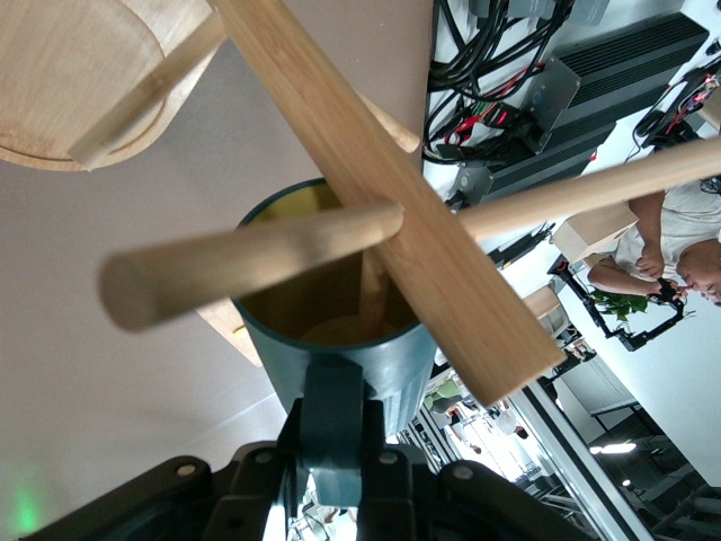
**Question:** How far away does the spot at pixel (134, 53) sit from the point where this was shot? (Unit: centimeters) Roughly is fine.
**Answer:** ~27 cm.

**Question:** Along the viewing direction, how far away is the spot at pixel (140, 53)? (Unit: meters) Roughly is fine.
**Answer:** ~0.27 m.

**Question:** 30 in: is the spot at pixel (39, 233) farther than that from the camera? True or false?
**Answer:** False.

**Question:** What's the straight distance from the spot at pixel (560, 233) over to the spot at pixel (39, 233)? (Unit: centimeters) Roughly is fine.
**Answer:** ~121 cm.

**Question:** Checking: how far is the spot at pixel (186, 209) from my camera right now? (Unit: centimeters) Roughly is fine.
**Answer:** ~41 cm.

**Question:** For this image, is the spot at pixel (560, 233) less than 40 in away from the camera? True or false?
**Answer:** False.

